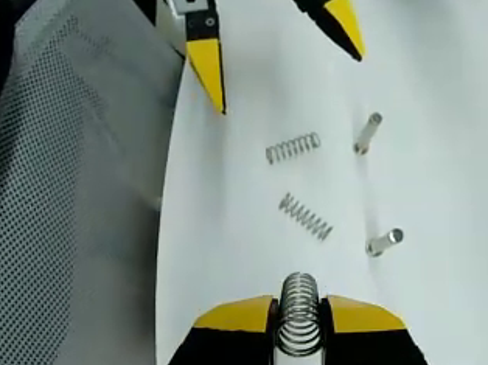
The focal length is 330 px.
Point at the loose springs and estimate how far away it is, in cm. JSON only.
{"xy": [305, 218], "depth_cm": 29.0}
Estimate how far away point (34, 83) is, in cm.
18.8
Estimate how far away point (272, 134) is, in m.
0.326
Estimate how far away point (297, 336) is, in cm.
9.7
